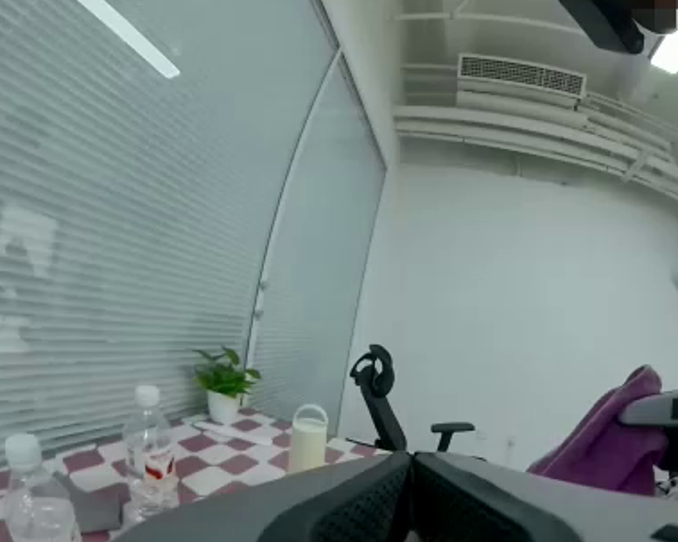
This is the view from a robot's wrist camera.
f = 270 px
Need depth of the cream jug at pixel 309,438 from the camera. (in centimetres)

In camera coordinates, the cream jug at pixel 309,438 has a depth of 40 cm.

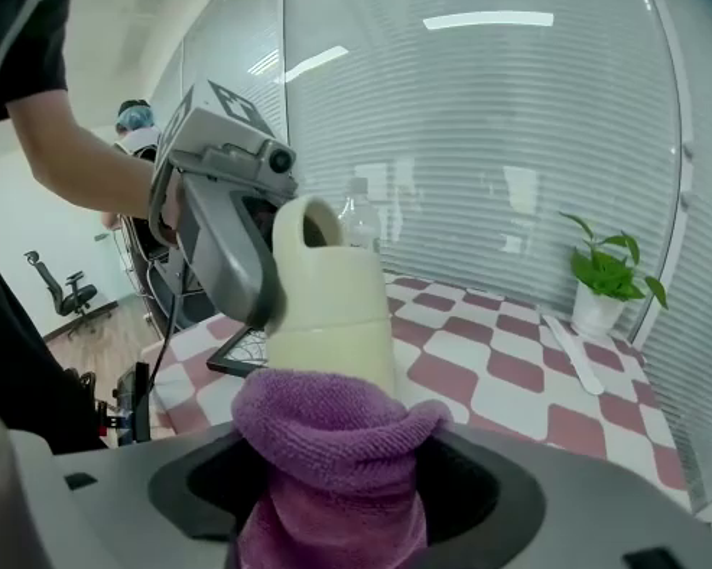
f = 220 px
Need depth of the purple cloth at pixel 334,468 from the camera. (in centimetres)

In camera coordinates, the purple cloth at pixel 334,468 has a depth of 5 cm.

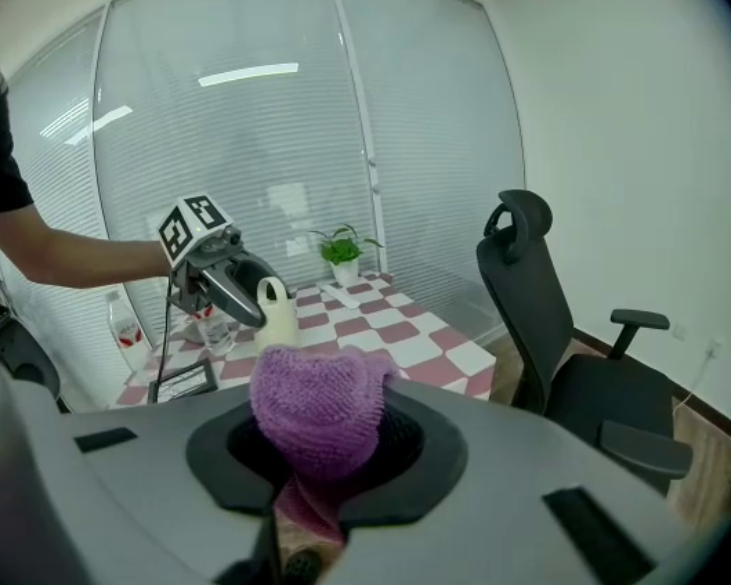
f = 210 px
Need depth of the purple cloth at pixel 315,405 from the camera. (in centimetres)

In camera coordinates, the purple cloth at pixel 315,405 has a depth of 7 cm.

